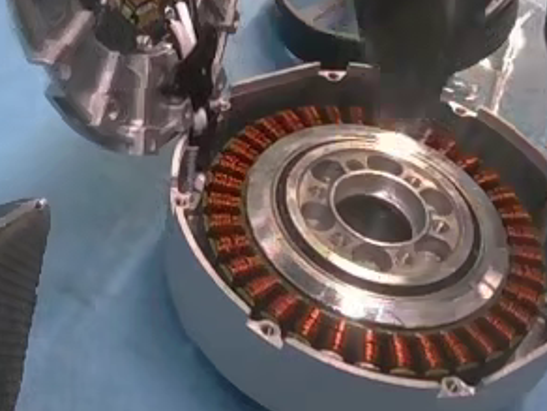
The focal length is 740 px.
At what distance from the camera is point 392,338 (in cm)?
14.6

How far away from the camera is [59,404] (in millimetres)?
148

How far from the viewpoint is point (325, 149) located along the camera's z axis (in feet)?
0.579

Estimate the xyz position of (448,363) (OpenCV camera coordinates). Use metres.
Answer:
(0.033, 0.030, 0.144)

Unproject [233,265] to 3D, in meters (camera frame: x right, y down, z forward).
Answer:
(-0.008, 0.012, 0.149)

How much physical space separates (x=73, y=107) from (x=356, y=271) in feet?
0.218

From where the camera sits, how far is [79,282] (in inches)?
6.67

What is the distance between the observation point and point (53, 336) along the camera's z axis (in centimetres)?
15.8

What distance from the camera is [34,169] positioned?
19.1 centimetres

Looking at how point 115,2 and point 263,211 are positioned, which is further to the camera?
point 263,211

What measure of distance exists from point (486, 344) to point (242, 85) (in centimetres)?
8.1

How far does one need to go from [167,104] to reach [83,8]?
3.6 cm

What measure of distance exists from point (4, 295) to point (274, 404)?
2.85 inches

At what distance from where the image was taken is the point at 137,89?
14.2 centimetres

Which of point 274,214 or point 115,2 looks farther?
point 274,214

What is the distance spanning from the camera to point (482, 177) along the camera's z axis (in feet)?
0.601

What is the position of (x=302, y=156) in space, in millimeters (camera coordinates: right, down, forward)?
(7, -12, 175)

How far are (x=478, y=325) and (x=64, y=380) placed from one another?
0.085 meters

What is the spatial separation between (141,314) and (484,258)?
7.6 centimetres

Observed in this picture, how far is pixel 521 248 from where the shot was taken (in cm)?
17.1

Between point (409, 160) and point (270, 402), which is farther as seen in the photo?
point (409, 160)
